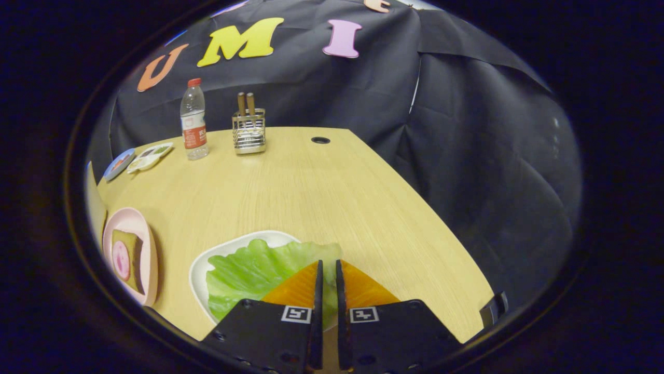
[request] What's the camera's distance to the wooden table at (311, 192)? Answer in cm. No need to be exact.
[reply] 27 centimetres
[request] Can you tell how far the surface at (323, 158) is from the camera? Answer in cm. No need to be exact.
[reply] 38 centimetres
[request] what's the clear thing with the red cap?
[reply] it's a plastic bottle.
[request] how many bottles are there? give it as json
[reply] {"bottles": 1}
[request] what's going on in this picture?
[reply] a gripper is reaching over a light wooden table set with food on plates, a bottle and a wire holder, with black cloth and colorful letters behind it.
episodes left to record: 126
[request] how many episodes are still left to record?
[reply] there are 126 episodes left to record.
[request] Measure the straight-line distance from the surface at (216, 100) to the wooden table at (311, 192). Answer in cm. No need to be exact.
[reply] 66 centimetres
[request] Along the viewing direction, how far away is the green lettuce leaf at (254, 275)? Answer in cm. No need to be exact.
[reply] 12 centimetres
